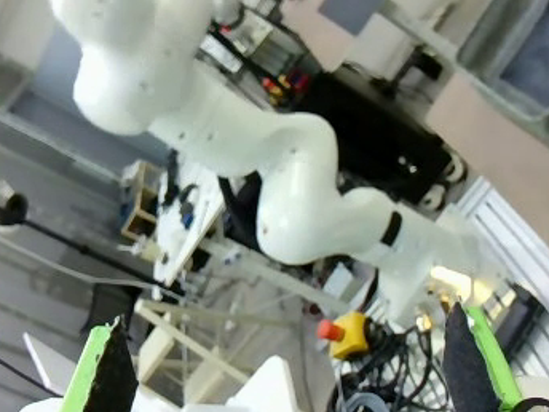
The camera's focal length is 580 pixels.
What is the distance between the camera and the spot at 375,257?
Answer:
about 0.91 m
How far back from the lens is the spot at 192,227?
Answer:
about 2.24 m
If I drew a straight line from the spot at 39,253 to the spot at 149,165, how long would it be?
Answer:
about 1.28 m
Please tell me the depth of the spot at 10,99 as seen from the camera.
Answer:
about 5.26 m
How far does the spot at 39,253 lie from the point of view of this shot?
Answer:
about 3.94 m
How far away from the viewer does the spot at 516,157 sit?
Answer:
about 0.79 m
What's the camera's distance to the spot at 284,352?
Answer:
about 2.83 m
